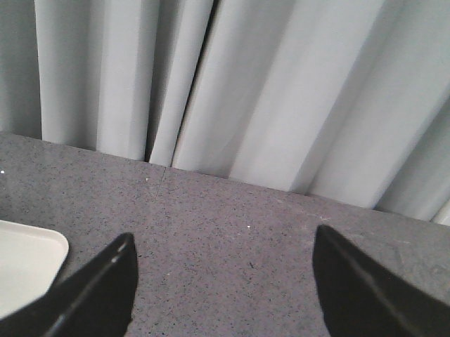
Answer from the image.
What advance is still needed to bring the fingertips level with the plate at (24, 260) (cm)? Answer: 26.5 cm
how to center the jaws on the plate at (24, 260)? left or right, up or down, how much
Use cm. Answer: 25.2 cm to the left / 19.9 cm down
